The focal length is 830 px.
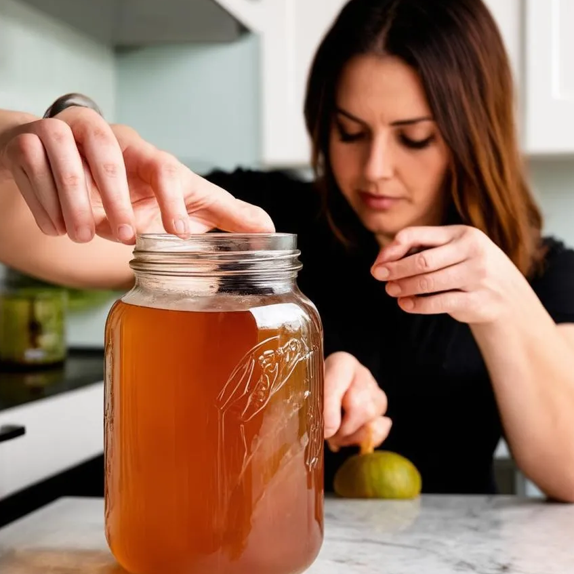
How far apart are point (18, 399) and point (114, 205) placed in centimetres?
78

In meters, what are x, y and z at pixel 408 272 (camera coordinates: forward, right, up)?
(0.77, 0.11, 0.01)

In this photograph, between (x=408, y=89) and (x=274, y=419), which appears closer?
(x=274, y=419)

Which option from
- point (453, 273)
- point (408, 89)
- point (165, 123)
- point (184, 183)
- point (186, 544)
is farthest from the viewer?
point (165, 123)

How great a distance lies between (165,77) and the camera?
2.31 metres

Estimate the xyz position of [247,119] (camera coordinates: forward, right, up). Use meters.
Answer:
(2.24, -0.11, 0.45)

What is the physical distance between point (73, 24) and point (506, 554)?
1578mm

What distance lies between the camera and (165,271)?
0.58 meters

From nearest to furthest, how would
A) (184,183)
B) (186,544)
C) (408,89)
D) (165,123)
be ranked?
(186,544) → (184,183) → (408,89) → (165,123)

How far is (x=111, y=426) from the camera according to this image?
603 millimetres

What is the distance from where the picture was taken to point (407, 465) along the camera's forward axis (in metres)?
0.89

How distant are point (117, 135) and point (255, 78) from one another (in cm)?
155

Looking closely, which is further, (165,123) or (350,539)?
(165,123)

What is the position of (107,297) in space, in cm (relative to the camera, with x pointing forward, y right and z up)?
(221, -48, -3)

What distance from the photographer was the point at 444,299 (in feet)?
2.72

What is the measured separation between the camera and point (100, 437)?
1.49m

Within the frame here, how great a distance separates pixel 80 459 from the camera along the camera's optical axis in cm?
142

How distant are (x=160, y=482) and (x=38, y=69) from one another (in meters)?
1.49

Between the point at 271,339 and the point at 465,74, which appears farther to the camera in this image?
the point at 465,74

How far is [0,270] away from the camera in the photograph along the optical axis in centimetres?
176

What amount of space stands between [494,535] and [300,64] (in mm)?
1562

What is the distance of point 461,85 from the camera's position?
1206 millimetres

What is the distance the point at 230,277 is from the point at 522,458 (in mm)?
653
